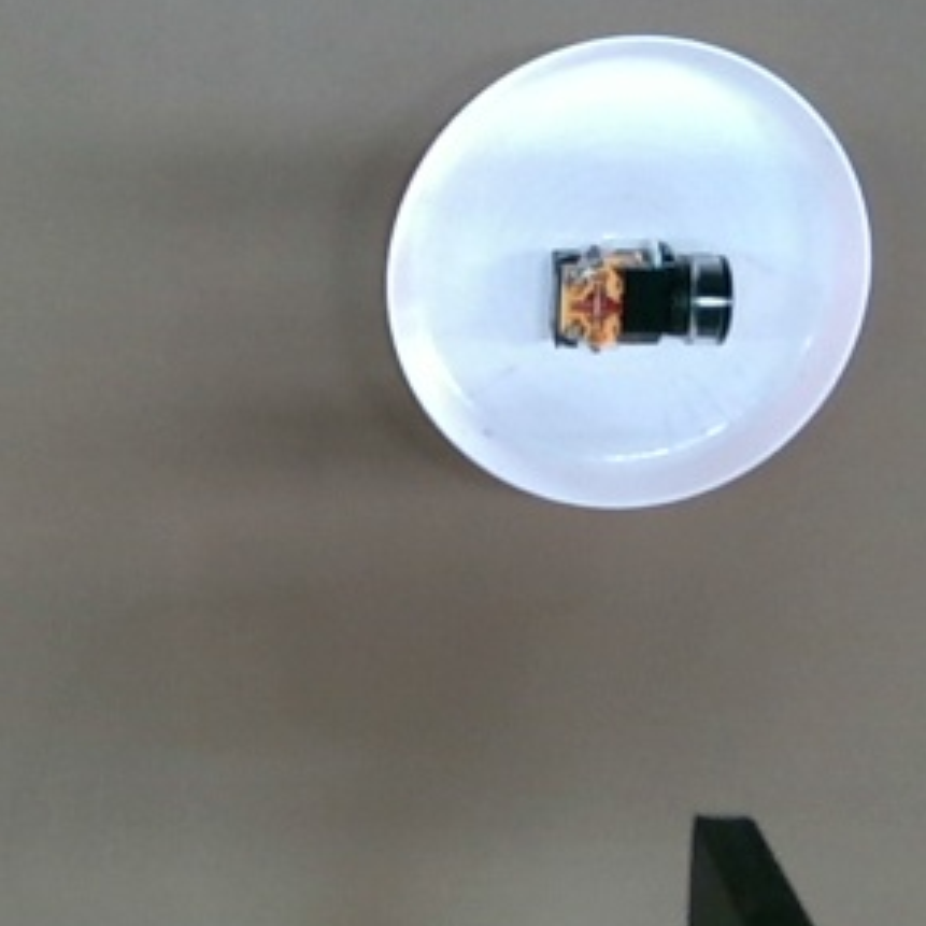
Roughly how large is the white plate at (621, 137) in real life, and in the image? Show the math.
True size ~ 18.4 cm
Edge pixels: (457, 444), (801, 99)
Size in pixels = sqrt((801 - 457)**2 + (444 - 99)**2) = 487 px
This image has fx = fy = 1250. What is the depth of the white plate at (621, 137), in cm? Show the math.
Distance = focal length * true size / size in pixels = 1250 * 18.4 / 487 = 47.2 cm
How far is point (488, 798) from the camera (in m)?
0.57
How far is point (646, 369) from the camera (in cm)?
50.6
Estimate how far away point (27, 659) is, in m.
0.55
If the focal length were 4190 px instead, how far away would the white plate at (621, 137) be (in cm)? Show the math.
Distance = focal length * true size / size in pixels = 4190 * 18.4 / 487 = 158.3 cm
